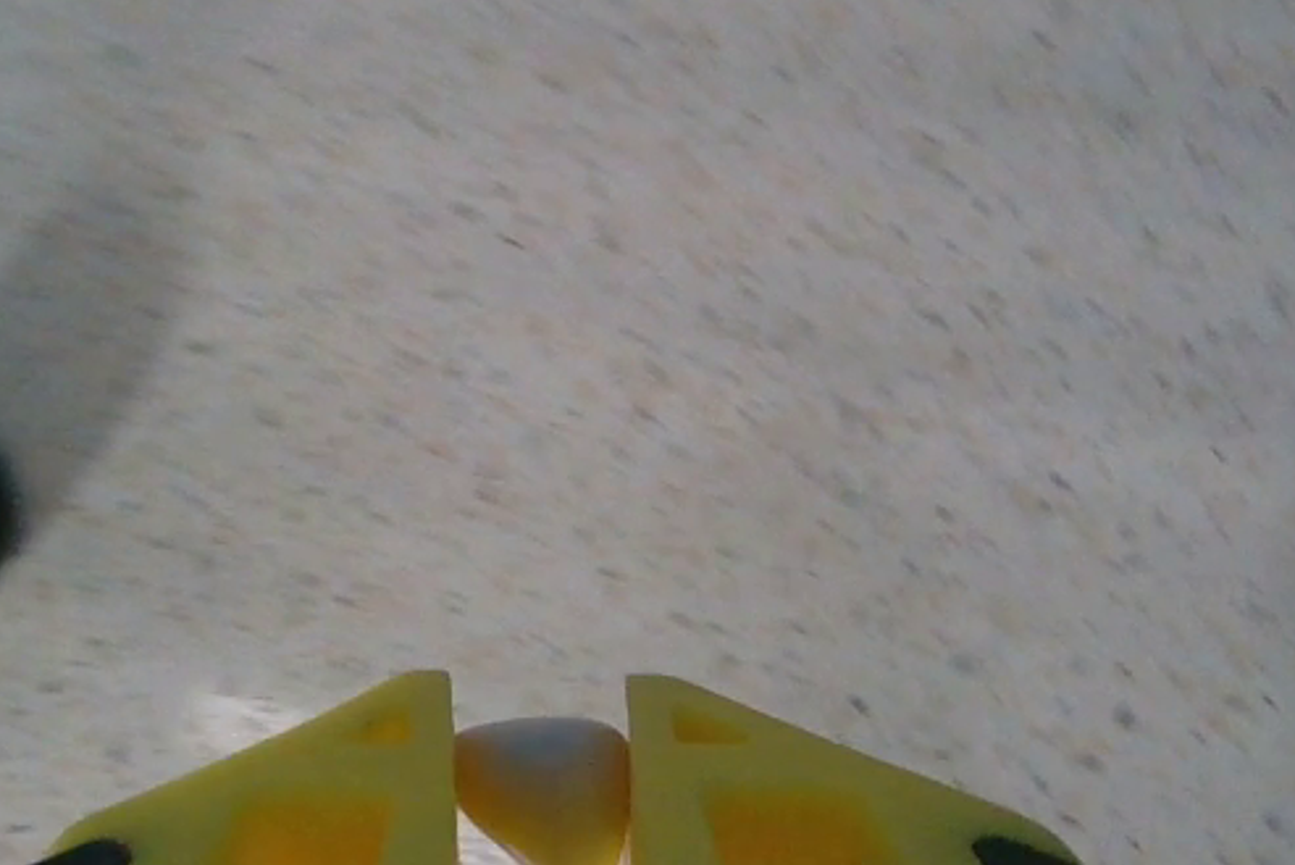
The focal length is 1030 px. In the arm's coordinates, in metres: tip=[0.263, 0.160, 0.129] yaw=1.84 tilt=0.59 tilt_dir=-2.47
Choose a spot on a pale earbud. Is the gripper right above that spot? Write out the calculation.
Pale earbud: pixel (552, 800)
Going straight down, the gripper lands at: (544, 732)
Error right in the image: about 0.004 m
Error up in the image: about -0.002 m
Image right, in the arm's axes = (cos(yaw), sin(yaw)) = (cos(1.84), sin(1.84)) = (-0.266, 0.964)
Image up, in the arm's axes = (-sin(yaw), cos(yaw)) = (-0.964, -0.266)
Move = error right * image right + error up * image up = 0.004 * (-0.266, 0.964) + (-0.002) * (-0.964, -0.266) = (0.001, 0.004) m
New position = tip + move = (0.263, 0.160) + (0.001, 0.004) = (0.264, 0.164) m
Distance to move = sqrt(0.001^2 + 0.004^2) = 0.004 m
Lined up (within 0.02 m)? 0.004 < 0.02, so yes
